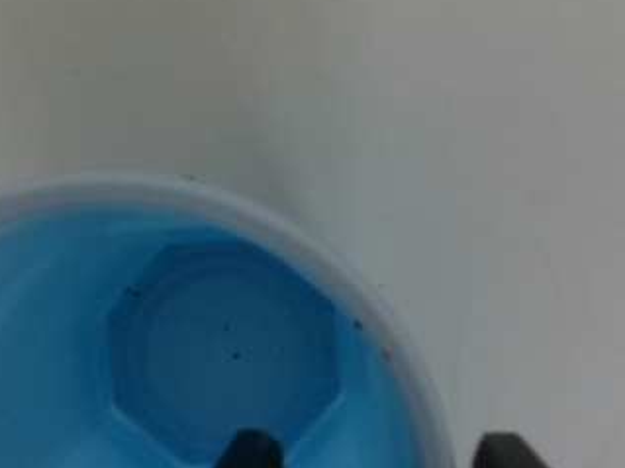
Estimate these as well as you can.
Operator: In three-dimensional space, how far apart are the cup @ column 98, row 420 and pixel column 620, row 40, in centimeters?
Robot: 11.5 cm.
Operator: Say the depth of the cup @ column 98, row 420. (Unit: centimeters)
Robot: 15.9 cm.
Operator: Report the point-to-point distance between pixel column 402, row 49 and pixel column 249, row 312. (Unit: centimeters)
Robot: 5.4 cm.
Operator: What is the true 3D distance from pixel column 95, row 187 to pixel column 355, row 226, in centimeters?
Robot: 4.7 cm.
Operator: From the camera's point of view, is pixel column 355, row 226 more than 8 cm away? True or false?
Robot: True.
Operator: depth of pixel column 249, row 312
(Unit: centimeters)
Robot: 16.0 cm.
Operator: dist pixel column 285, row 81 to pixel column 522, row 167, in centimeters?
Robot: 4.5 cm.
